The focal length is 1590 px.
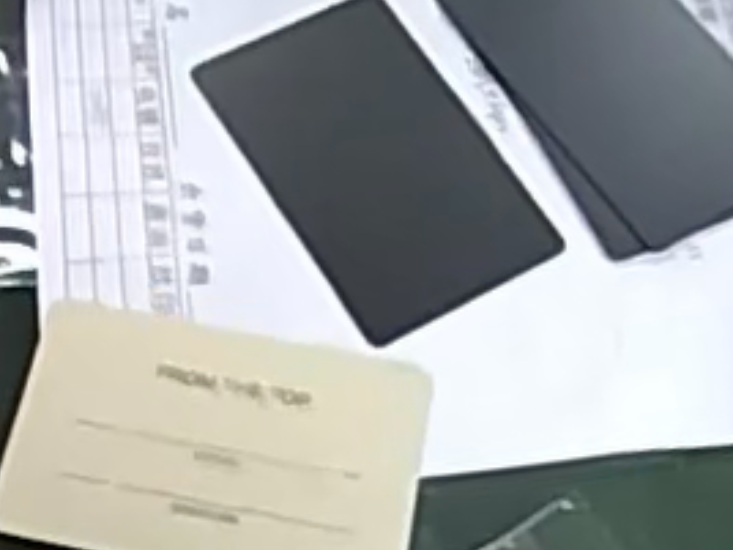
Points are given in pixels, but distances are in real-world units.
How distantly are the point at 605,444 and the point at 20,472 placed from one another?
124mm

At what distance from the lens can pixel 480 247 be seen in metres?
0.367

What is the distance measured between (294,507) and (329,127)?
95mm

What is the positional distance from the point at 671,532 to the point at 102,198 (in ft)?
0.470

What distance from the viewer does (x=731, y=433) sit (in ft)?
1.154

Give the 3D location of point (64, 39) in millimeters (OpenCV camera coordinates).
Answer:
(-73, -57, 381)

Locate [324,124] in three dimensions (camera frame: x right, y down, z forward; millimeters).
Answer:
(-10, -36, 379)

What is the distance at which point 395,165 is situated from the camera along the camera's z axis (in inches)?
14.76

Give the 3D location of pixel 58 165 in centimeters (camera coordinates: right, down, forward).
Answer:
(-7.1, -2.5, 36.4)

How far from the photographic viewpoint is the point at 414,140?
37.8cm

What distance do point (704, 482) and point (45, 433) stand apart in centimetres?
14.0

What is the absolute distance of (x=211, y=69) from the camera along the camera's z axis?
38.0cm

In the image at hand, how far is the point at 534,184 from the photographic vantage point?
0.379 meters

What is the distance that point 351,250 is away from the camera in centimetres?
36.3

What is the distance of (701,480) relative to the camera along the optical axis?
1.135ft

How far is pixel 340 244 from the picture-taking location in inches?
14.33

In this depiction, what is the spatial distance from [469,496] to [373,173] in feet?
0.266

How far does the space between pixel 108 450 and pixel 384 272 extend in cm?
7.4
